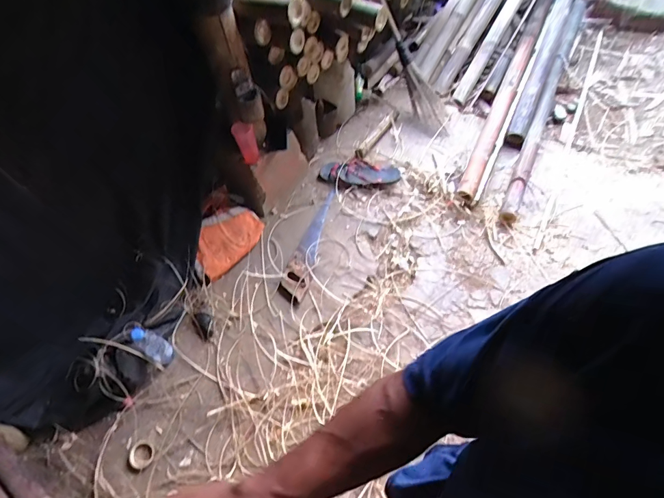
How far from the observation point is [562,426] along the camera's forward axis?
13.08 inches

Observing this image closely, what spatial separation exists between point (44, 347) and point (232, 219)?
0.76m

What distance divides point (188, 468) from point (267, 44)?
1338 mm

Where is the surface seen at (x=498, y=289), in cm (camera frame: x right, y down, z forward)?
(60.4, 14.7, 145.5)

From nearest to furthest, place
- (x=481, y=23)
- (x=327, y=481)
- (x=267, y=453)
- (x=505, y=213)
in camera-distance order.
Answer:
(x=327, y=481), (x=267, y=453), (x=505, y=213), (x=481, y=23)

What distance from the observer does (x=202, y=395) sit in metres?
1.31

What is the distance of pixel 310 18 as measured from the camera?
1287mm

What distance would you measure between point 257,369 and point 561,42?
2.11m

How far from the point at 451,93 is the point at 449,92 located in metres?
0.02

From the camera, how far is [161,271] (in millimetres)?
1450

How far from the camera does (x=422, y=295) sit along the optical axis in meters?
1.47

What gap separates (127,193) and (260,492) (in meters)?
1.28

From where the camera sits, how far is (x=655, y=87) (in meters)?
1.94

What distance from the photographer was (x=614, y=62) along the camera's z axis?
2.01m

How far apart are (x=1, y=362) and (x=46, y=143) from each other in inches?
27.90

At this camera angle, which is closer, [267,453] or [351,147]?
[267,453]

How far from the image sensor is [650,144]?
5.978 ft

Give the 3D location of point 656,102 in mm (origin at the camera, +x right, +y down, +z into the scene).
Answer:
(1544, -699, 1908)

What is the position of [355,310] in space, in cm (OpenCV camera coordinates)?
(8.4, 21.9, 143.7)

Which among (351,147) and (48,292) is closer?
(48,292)

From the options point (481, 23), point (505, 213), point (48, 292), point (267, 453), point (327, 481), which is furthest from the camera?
point (481, 23)

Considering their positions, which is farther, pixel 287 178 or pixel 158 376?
pixel 287 178

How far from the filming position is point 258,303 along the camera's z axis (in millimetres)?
1458
